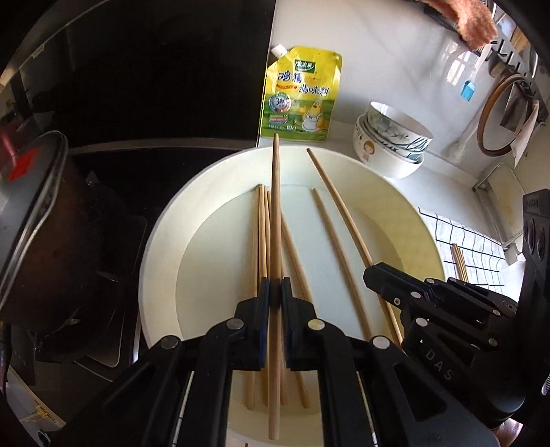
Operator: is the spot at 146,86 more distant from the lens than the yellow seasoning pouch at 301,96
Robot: no
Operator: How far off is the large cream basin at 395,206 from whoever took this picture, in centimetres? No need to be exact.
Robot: That's 22 centimetres.
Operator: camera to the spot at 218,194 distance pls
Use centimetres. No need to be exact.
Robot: Approximately 22 centimetres.
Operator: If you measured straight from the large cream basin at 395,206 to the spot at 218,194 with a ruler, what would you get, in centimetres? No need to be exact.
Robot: ~21 centimetres
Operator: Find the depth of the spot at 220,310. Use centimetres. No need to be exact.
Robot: 18 centimetres or so.
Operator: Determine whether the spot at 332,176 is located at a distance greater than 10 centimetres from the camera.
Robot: yes
